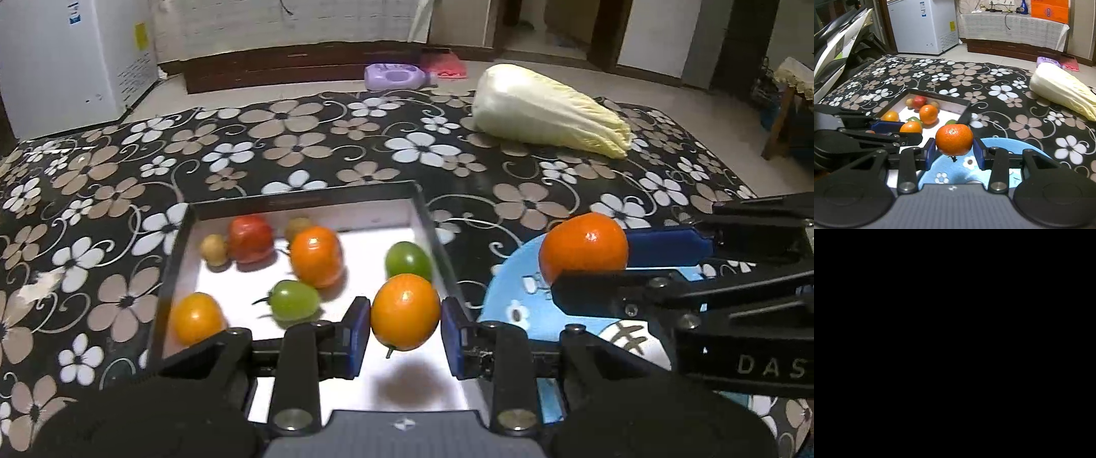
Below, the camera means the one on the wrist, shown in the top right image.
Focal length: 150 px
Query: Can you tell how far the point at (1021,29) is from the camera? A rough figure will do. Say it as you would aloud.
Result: One hundred thirty-three centimetres
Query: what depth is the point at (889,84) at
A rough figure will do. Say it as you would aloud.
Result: Fifty centimetres
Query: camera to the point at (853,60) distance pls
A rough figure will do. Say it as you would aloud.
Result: One hundred five centimetres
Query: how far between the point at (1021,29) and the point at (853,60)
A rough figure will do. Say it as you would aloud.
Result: One hundred sixty-three centimetres
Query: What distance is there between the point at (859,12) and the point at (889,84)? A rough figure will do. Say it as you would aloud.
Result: Ninety-eight centimetres
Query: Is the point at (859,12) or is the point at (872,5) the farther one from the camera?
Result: The point at (872,5)
